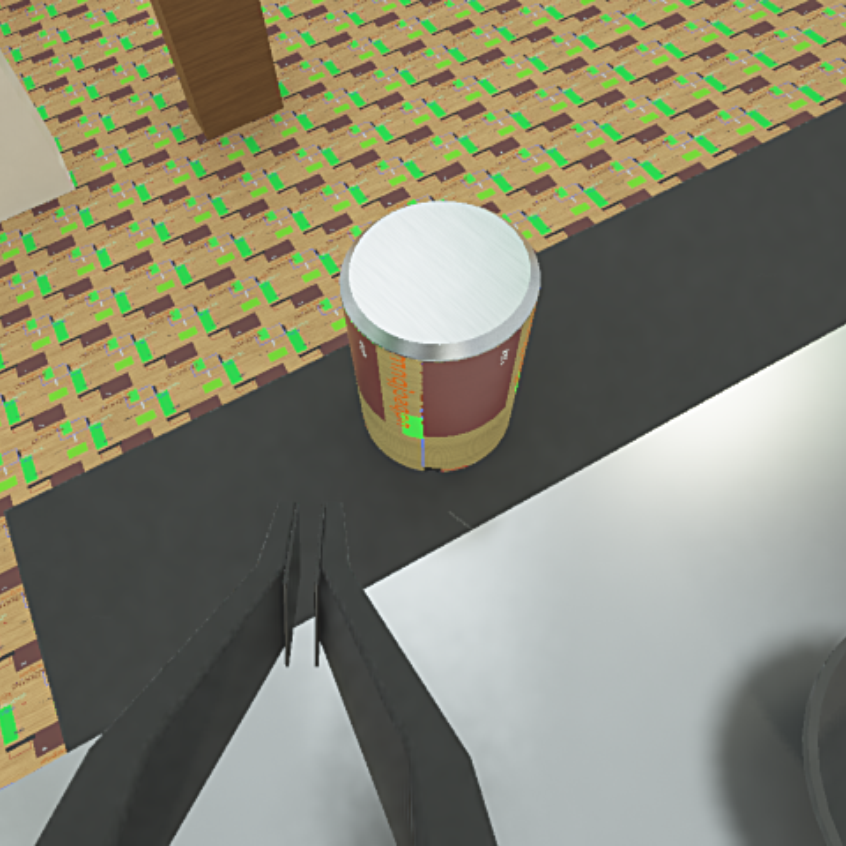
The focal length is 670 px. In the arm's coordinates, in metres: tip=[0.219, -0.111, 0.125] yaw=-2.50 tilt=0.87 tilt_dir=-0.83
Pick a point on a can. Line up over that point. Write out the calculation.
Can: pixel (437, 330)
Where the gripper would land if lowered vertically: (358, 628)
Gap right in the picture ≈ 0.037 m
Gap up in the picture ≈ 0.082 m
Picture right, in the arm's axes = (cos(yaw), sin(yaw)) = (cos(-2.50), sin(-2.50)) = (-0.801, -0.598)
Picture up, in the arm's axes = (-sin(yaw), cos(yaw)) = (0.598, -0.801)
Move = gap right × picture right + gap up × picture up = 0.037 × (-0.801, -0.598) + 0.082 × (0.598, -0.801) = (0.019, -0.088) m
New position = tip + move = (0.219, -0.111) + (0.019, -0.088) = (0.238, -0.199) m
Length of the move = √(0.019² + (-0.088)²) = 0.090 m
Lined up before moving (within 0.02 m)? 0.090 ≥ 0.02, so no
